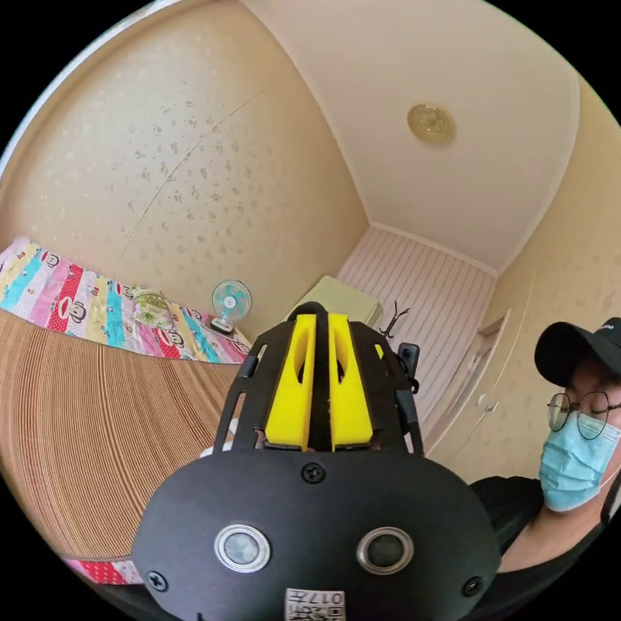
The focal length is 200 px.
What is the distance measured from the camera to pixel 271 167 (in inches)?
68.63

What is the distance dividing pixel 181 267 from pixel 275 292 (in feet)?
4.14

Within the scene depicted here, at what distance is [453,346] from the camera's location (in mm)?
2407

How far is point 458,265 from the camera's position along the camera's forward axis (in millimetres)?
2656

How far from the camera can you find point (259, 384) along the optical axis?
0.08 metres

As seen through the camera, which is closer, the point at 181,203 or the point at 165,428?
the point at 165,428

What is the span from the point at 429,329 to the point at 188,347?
2.94 meters

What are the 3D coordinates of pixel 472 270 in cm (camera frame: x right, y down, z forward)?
(262.1, -68.7, 255.0)

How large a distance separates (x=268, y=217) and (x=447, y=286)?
8.993ft

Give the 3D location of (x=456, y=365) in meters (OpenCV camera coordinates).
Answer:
(2.104, 0.784, 2.324)

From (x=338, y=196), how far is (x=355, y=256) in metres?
1.10

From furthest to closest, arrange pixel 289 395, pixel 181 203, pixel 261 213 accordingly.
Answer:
pixel 261 213 > pixel 181 203 > pixel 289 395

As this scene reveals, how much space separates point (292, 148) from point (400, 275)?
237.4 centimetres

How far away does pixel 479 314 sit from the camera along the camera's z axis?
2.37 meters

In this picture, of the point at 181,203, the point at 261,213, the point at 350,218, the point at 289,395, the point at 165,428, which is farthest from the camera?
the point at 350,218

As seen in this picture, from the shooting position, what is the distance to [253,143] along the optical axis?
148.4 cm

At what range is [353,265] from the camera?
330.6cm

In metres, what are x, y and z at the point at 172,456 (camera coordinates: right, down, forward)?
(-0.516, 0.520, 0.507)

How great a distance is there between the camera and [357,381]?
0.254ft

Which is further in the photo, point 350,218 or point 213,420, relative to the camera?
point 350,218

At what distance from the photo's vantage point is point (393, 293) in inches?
115.18

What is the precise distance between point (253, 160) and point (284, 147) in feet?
1.30

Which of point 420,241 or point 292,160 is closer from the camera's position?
point 292,160
